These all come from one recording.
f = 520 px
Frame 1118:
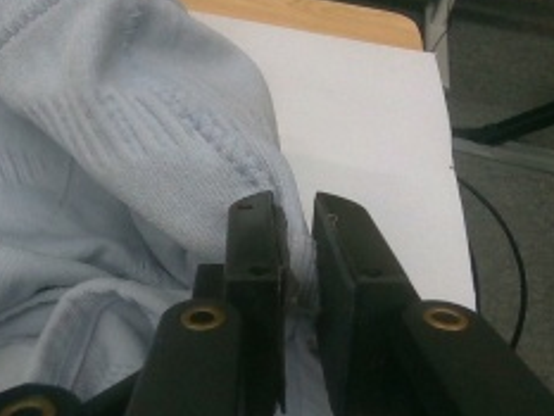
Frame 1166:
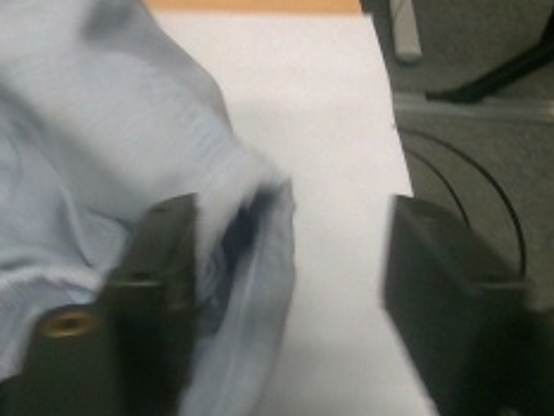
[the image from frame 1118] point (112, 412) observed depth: 6.2 cm
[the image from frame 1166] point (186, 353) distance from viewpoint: 8.0 cm
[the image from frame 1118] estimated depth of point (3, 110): 19.9 cm
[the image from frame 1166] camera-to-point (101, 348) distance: 5.9 cm
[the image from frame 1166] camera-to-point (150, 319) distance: 6.9 cm
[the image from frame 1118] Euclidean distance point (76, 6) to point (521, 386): 12.8 cm
